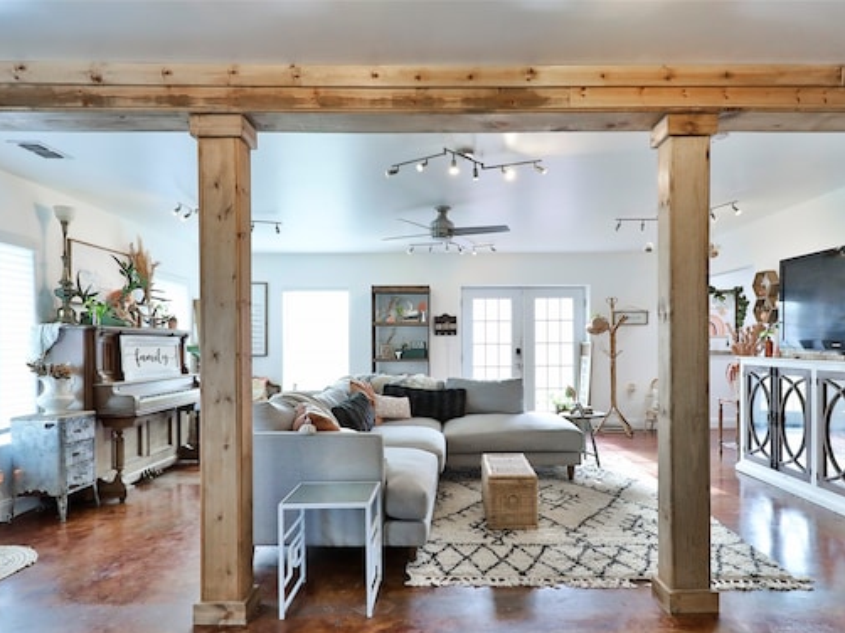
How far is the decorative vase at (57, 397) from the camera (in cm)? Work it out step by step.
Opposite edges: (36, 400), (77, 400)
Actual size ~ 30.4 cm
Apparent size = 77 - 36 = 41 px
Focal length ~ 520 px
Depth = focal length * actual size / apparent size = 520 * 30.4 / 41 = 385.6 cm
